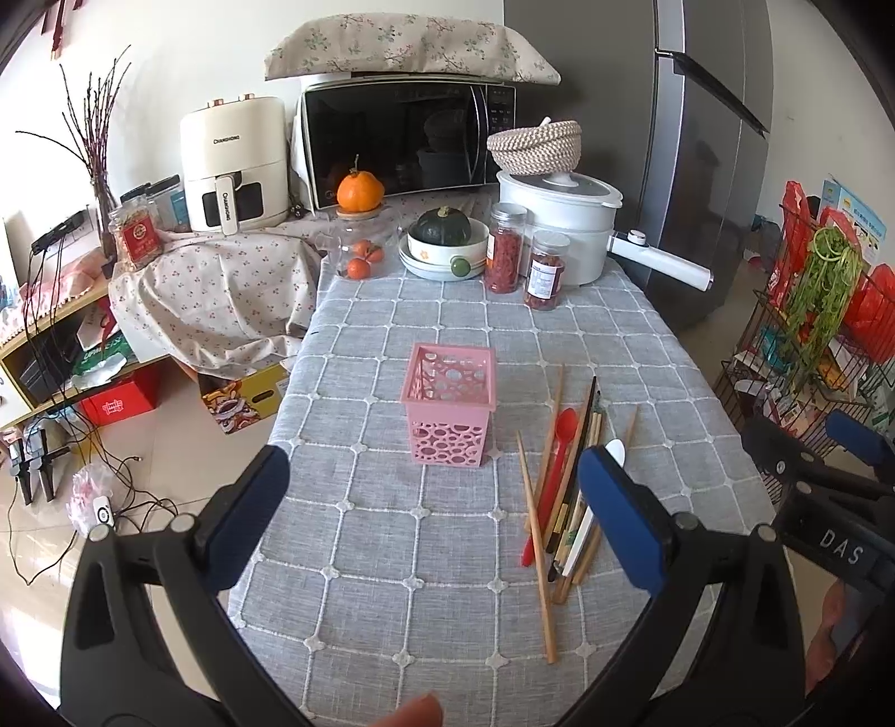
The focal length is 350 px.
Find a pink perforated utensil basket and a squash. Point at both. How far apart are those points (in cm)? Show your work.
Pink perforated utensil basket: pixel (446, 425), depth: about 29.0 cm
Squash: pixel (446, 225), depth: about 56.5 cm
Offset across the image: about 28.0 cm
Depth offset = 56.5 - 29.0 = 27.5 cm
Straight-line distance = sqrt(offset across the image^2 + depth offset^2) = sqrt(28.0^2 + 27.5^2) = 39.2 cm
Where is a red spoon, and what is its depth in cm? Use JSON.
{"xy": [566, 423], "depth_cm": 35.7}
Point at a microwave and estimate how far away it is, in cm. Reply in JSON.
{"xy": [420, 132], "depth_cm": 58.0}
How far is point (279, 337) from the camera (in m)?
0.701
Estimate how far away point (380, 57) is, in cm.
43.2
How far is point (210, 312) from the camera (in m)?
0.597
